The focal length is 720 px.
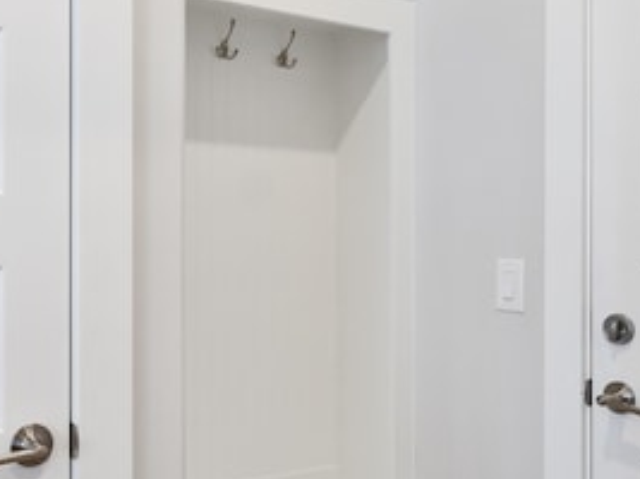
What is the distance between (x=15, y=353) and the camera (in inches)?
42.9

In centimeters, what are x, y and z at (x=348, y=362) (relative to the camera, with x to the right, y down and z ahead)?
(8, 40, 230)

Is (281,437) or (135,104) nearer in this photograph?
(135,104)

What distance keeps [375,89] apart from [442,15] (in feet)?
0.89

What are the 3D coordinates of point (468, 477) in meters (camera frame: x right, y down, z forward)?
(0.39, 0.64, 1.96)

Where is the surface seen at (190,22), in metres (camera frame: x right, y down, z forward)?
(-0.38, -0.62, 2.07)

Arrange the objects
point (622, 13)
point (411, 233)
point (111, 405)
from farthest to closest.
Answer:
point (411, 233) > point (622, 13) > point (111, 405)

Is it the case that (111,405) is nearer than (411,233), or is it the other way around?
(111,405)

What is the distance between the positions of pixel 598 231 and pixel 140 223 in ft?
3.23

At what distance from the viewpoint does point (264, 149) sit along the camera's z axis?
2213mm

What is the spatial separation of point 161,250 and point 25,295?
0.26 metres

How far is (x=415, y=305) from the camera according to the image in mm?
2130

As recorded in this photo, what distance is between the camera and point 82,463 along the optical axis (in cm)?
113

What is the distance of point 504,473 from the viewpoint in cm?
186

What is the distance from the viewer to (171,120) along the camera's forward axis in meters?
1.29

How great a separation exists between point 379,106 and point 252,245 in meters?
0.56

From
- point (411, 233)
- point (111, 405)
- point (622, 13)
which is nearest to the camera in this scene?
point (111, 405)

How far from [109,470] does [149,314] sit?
10.8 inches

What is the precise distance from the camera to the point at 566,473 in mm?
1666

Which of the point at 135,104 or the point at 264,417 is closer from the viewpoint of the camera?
the point at 135,104

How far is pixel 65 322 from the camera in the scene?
1.13 m

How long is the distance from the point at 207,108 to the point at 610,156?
1078 mm

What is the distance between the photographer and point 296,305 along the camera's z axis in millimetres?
2266
